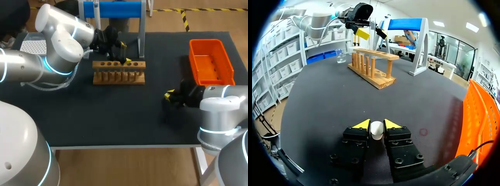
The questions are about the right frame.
Find the distance between point 428,139 and the camera. [m]

0.100 m

Find the distance between the white stopper at 376,131 and the camera. [m]

0.090 m

Find the distance between point 315,113 and the camera. [m]

0.135 m

Find the distance between point 419,42 and the camera. [m]

0.254 m

Find the distance between point 428,116 and the camera. [m]

0.143 m

Find the distance between point 374,76 and the camera. [m]

0.257 m

what's the real distance point 374,76 to the white stopper at 376,131
[m]

0.192 m

Calculate the distance from point 428,116 to point 360,32. [m]

0.268 m

